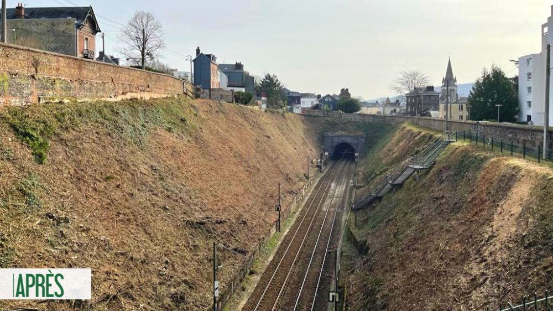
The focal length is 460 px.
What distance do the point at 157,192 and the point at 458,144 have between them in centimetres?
2079

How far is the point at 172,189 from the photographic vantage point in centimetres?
2595

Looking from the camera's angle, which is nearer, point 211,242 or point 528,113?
point 211,242

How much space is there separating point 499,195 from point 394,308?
6605 millimetres

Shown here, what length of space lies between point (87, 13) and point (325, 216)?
1126 inches

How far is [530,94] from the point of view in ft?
183

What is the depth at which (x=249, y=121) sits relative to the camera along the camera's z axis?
53.9 meters

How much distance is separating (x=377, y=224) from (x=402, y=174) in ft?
17.2

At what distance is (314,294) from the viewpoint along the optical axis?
2430 cm

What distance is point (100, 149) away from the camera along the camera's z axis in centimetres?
2309

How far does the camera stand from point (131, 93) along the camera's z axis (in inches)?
1300

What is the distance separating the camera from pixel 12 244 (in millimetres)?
14719

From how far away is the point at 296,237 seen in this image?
33.6m

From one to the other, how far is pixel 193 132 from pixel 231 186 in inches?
226

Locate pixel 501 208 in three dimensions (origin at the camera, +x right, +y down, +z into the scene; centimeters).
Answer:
(902, 214, 1839)

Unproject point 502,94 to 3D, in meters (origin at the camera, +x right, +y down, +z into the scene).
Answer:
(28.47, -7.63, 57.91)

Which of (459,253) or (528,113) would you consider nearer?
(459,253)

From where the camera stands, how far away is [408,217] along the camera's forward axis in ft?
85.5

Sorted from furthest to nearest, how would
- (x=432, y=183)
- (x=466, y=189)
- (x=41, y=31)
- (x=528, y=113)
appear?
1. (x=528, y=113)
2. (x=41, y=31)
3. (x=432, y=183)
4. (x=466, y=189)

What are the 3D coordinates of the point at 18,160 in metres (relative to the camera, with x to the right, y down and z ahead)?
(-9.98, 0.18, 17.77)

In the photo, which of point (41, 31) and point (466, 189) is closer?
point (466, 189)

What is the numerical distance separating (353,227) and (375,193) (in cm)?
407

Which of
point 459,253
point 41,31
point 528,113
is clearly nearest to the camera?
point 459,253
